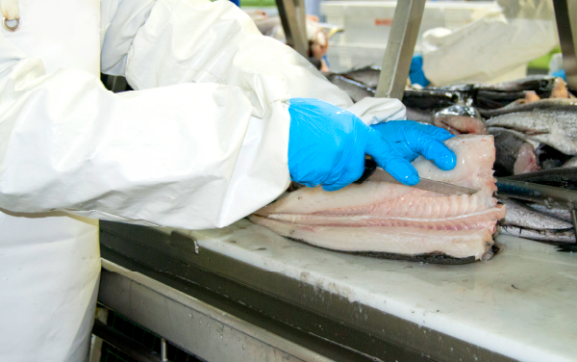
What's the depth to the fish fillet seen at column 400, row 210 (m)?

Around 0.902 meters.

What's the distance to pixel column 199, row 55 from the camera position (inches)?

Pixel column 199, row 55 sits about 37.3 inches away.

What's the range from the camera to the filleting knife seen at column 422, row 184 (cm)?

Maybe 83.5 centimeters.

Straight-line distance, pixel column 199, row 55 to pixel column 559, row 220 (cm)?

I get 57.7 centimeters.

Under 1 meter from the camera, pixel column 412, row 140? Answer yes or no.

yes

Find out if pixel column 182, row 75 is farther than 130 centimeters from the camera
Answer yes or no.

no

